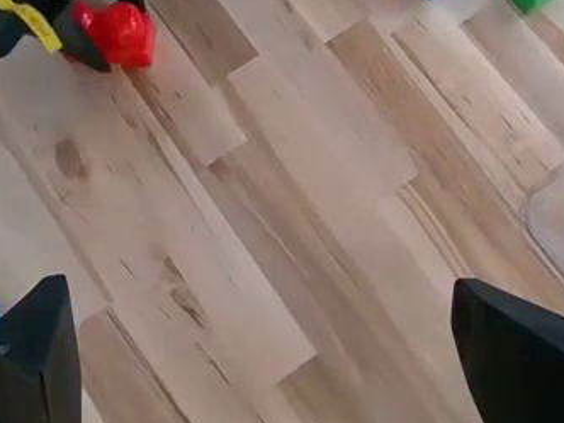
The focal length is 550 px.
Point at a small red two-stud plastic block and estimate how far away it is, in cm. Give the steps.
Position in the image: (118, 26)
Endpoints: (89, 34), (153, 34)
Apparent span = 153 - 89 = 64 px
Real span ≈ 4.3 cm
Depth = focal length * real span / apparent span = 550 * 4.3 / 64 = 37.0 cm
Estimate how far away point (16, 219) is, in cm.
36.8
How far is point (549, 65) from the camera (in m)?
0.400
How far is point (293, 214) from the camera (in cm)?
37.1
